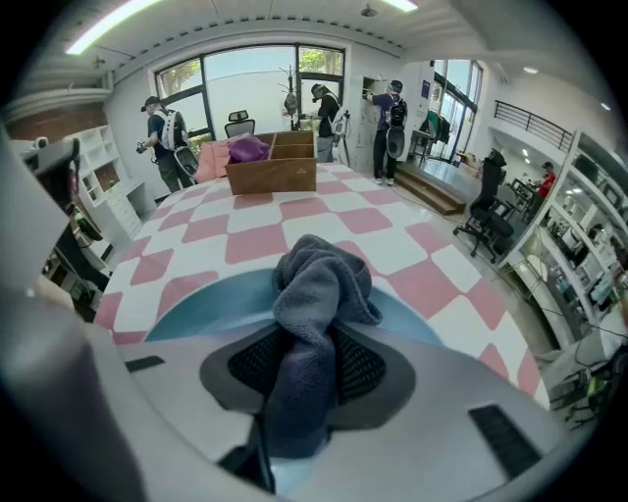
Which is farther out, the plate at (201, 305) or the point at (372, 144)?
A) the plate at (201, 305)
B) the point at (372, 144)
B
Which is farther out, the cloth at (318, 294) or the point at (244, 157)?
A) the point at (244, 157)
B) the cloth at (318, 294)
A
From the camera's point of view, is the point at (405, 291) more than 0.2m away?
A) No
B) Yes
A
